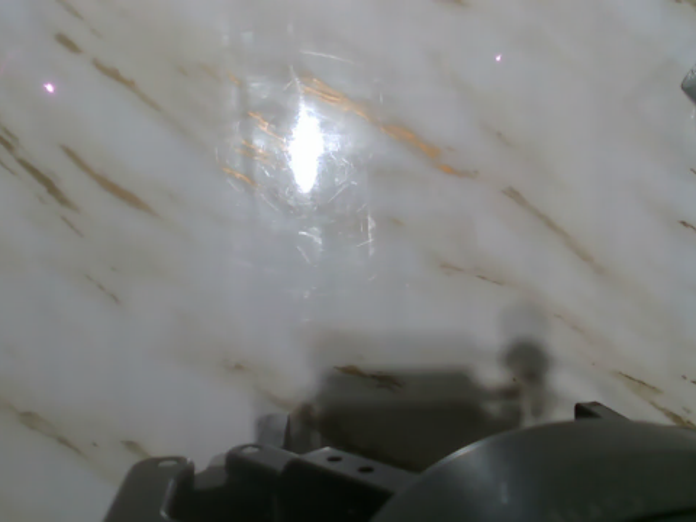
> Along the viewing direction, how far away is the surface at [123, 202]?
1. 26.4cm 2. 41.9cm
2. 41.9cm
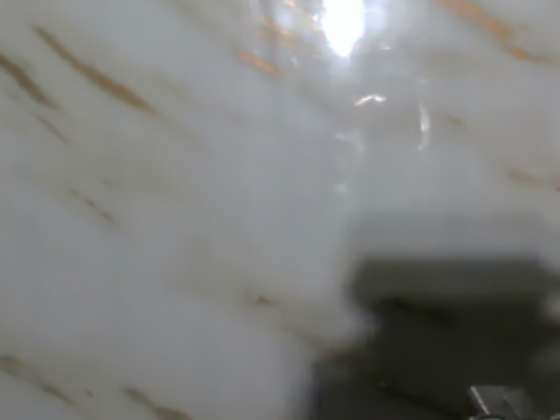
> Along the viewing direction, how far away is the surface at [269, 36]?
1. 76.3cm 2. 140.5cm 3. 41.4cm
3. 41.4cm
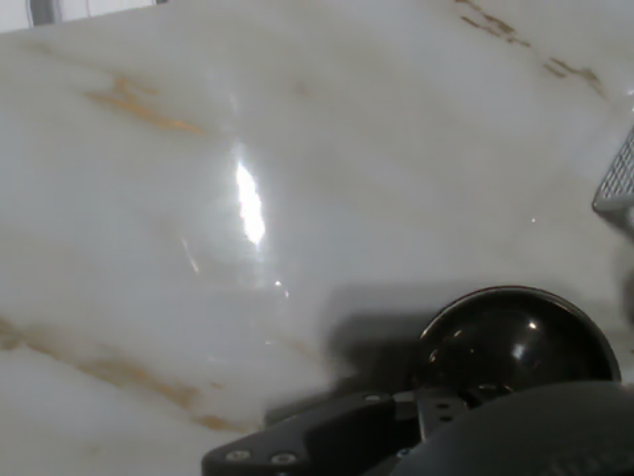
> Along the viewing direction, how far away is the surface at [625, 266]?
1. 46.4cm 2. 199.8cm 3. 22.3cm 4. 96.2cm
3. 22.3cm
